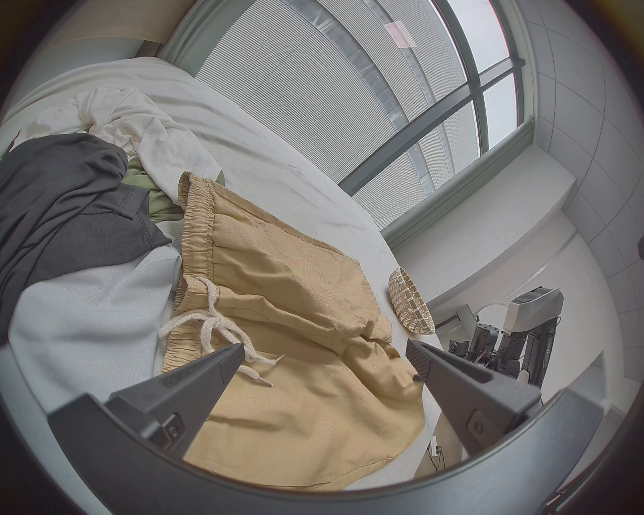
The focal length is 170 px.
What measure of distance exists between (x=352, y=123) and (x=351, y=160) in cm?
30.3

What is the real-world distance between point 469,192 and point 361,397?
2.364 meters

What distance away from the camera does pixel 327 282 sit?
0.351m

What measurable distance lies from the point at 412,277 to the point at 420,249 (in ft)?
1.116

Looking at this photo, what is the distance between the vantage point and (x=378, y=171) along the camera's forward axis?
1.294 meters

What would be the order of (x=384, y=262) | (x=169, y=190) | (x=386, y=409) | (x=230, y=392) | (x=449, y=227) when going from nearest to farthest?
(x=230, y=392) → (x=169, y=190) → (x=386, y=409) → (x=384, y=262) → (x=449, y=227)

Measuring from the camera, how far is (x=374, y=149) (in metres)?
1.251

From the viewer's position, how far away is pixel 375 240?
1.026 meters

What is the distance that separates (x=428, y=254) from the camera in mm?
1815

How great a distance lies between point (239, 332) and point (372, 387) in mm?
224

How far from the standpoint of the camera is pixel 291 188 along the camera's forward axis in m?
0.487

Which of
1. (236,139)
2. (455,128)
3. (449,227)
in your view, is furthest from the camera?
(449,227)

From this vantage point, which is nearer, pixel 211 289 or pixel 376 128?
pixel 211 289

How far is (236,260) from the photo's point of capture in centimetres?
15.0

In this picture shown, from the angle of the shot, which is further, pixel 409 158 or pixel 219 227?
pixel 409 158

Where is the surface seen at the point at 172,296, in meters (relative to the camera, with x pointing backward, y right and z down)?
(-0.131, -0.141, 0.037)

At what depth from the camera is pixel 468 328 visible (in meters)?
1.618

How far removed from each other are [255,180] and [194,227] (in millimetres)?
274

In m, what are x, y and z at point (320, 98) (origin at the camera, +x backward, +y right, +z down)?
(-0.858, -0.007, -1.009)

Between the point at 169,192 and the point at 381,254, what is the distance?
92.7 centimetres

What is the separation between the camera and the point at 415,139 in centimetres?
110.0

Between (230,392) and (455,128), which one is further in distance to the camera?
(455,128)

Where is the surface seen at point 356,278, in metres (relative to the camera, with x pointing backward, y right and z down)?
(-0.466, 0.096, 0.057)
